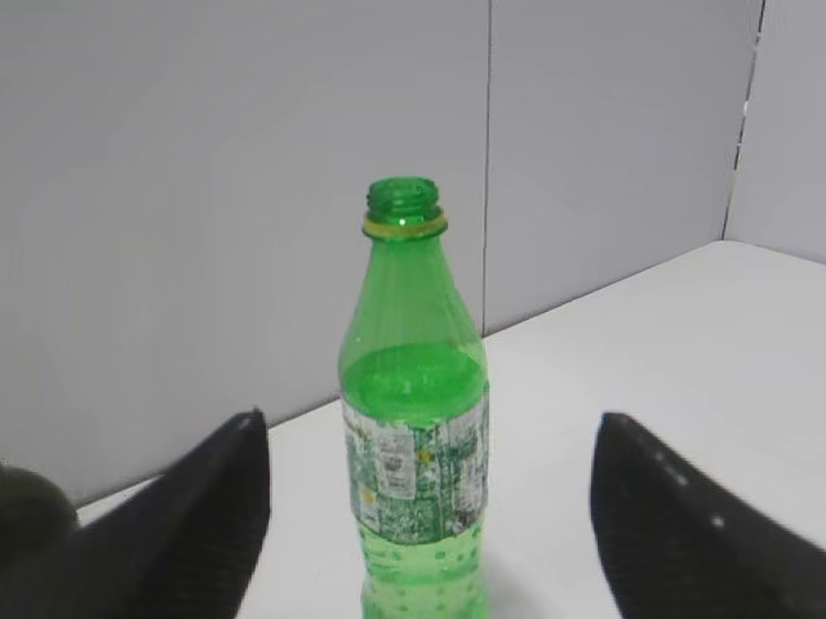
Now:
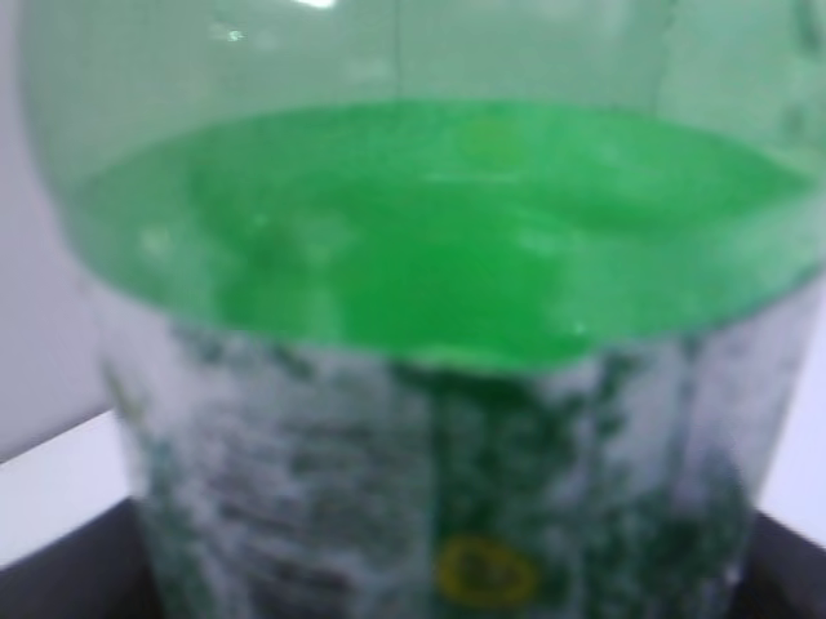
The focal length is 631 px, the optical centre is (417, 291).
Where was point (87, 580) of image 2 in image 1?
on the gripper
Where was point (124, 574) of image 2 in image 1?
on the gripper
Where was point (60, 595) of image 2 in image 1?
on the gripper
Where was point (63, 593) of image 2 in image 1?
on the gripper
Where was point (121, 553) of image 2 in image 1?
on the gripper
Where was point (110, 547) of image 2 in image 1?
on the gripper
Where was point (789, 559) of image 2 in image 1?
on the gripper
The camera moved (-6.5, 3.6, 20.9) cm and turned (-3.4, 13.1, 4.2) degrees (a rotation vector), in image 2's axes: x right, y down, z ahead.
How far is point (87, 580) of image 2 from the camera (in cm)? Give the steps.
Same point in image 1: it moves with the camera, so can't triangulate
Depth ≈ 6.8 cm
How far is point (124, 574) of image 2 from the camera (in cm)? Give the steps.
Same point in image 1: it moves with the camera, so can't triangulate
Depth ≈ 7.1 cm
